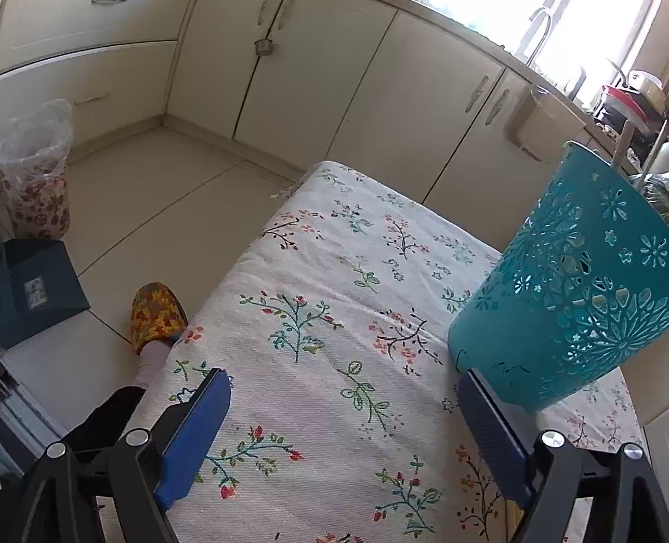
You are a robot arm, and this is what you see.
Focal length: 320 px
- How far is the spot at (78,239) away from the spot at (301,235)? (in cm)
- 74.4 centimeters
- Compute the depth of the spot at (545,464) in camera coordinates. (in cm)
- 5.7 centimeters
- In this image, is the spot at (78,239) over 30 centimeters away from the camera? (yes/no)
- yes
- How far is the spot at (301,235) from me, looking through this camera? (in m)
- 0.228 meters
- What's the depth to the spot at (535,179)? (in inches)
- 35.0 inches
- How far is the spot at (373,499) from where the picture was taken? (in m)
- 0.116 meters
